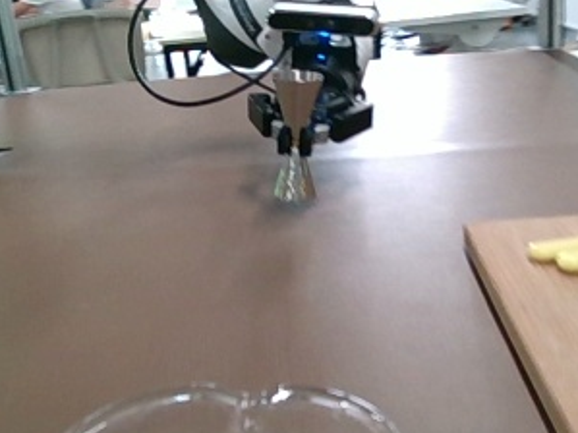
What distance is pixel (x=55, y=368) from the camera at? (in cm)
47.3 centimeters from the camera.
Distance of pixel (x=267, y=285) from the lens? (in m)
Roughly 0.560 meters.
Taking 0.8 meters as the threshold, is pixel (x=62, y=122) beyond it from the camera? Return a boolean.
true
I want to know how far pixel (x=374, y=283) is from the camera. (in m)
That's 0.545 meters.
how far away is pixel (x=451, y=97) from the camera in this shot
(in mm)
Close to 1159 millimeters.
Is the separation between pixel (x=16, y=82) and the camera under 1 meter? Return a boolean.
false
